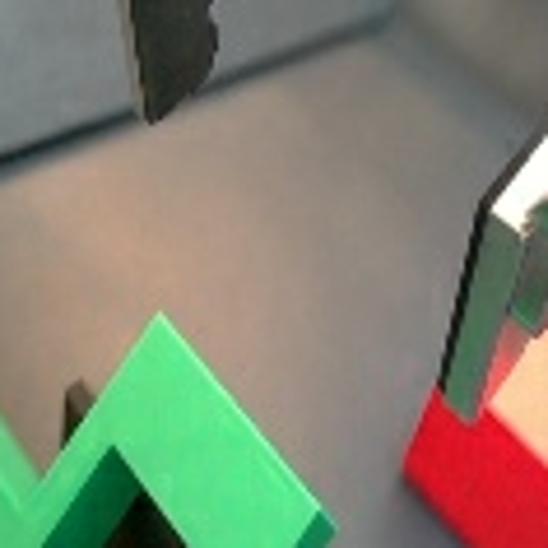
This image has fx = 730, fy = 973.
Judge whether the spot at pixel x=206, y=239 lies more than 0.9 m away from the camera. no
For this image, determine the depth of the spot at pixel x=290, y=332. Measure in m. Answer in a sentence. Seen from the camera, the spot at pixel x=290, y=332 lies at a depth of 0.353 m.
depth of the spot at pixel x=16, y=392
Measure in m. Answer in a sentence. Along the camera's viewing axis, the spot at pixel x=16, y=392 is 0.290 m out.
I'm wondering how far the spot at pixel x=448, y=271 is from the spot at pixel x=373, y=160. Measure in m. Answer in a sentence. The 3D distance between the spot at pixel x=373, y=160 and the spot at pixel x=448, y=271 comes to 0.083 m.
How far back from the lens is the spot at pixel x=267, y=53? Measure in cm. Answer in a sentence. The spot at pixel x=267, y=53 has a depth from the camera of 49.8 cm.
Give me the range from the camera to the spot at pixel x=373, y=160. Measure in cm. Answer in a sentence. The spot at pixel x=373, y=160 sits 47.0 cm from the camera.
